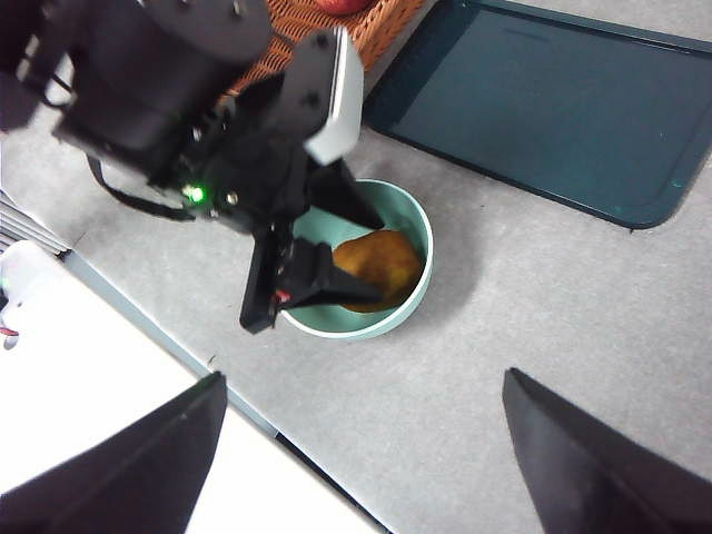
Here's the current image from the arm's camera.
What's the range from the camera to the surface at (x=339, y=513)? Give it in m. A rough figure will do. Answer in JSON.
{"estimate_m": 0.33}
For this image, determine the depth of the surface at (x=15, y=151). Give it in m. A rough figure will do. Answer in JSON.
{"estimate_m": 0.61}
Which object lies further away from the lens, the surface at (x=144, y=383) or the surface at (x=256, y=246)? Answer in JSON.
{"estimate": "surface at (x=144, y=383)"}
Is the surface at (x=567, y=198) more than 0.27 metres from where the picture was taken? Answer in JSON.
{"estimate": true}
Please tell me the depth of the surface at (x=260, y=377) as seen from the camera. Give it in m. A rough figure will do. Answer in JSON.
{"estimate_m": 0.39}
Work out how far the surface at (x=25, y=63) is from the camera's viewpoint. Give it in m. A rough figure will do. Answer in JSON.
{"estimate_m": 0.20}
